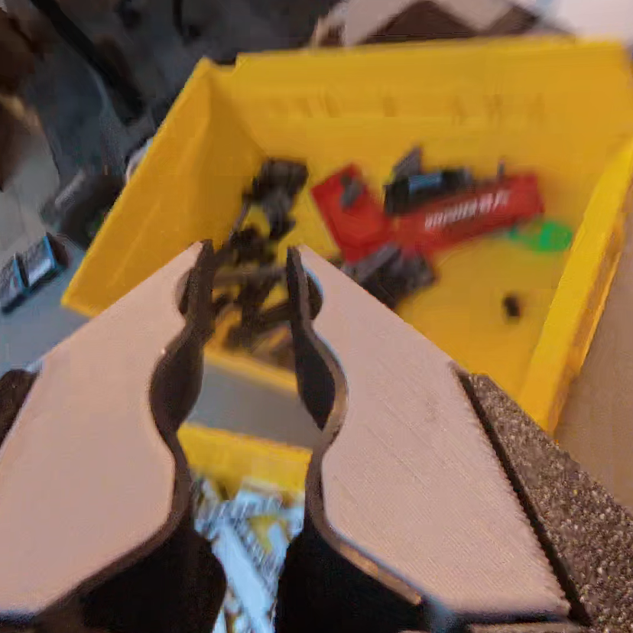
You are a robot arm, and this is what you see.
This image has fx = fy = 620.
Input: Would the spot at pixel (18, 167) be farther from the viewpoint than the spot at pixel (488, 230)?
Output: Yep
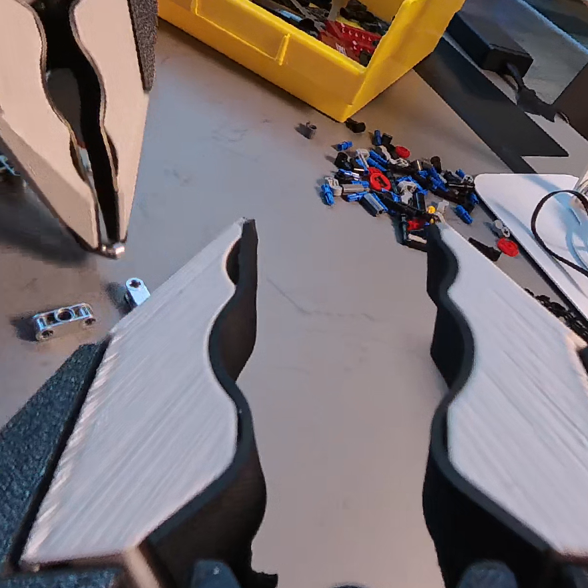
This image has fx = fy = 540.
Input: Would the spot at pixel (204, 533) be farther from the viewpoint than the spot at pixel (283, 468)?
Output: Nope
